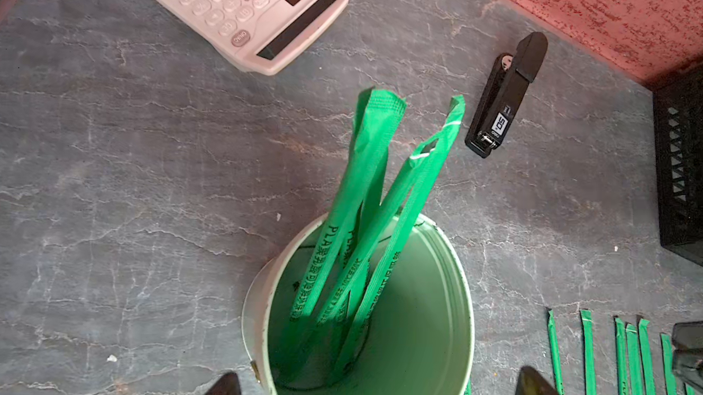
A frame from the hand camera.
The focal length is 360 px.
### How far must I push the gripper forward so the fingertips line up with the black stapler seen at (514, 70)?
14 inches

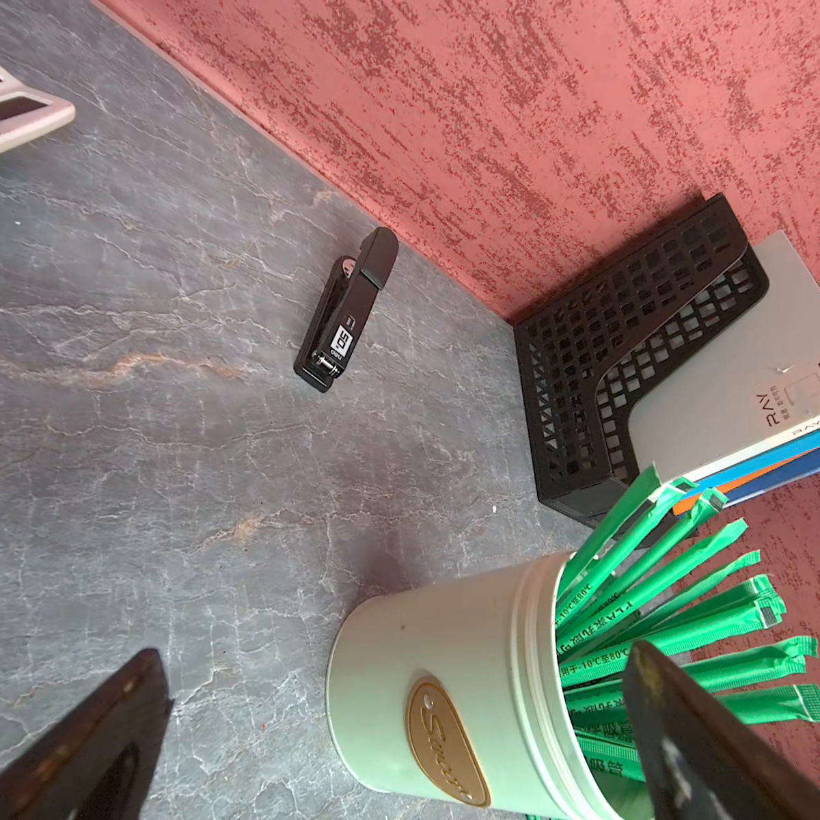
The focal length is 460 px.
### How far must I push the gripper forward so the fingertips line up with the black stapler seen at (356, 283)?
12 inches

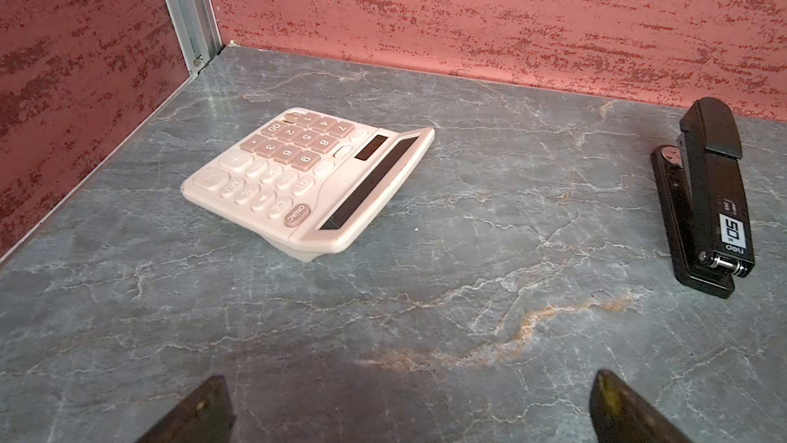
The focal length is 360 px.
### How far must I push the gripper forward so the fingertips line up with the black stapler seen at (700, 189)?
6 inches

